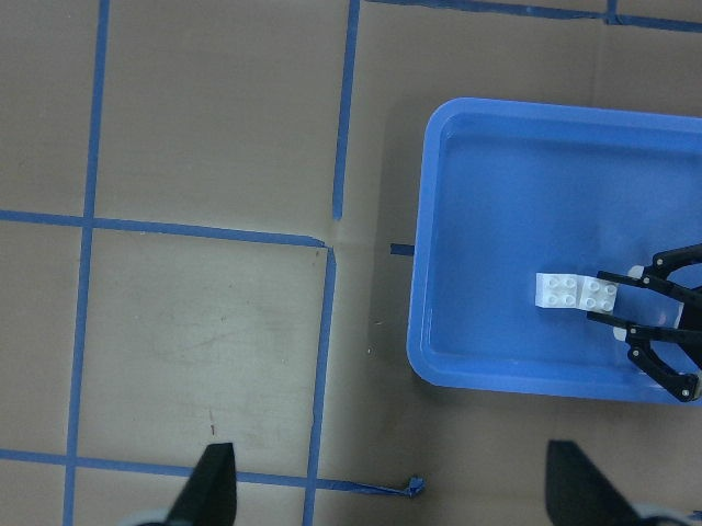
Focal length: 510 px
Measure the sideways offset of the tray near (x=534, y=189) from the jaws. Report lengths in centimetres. Right: 16.3 cm
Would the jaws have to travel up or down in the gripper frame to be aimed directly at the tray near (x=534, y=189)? Up
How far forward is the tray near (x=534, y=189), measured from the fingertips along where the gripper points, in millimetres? 344 mm
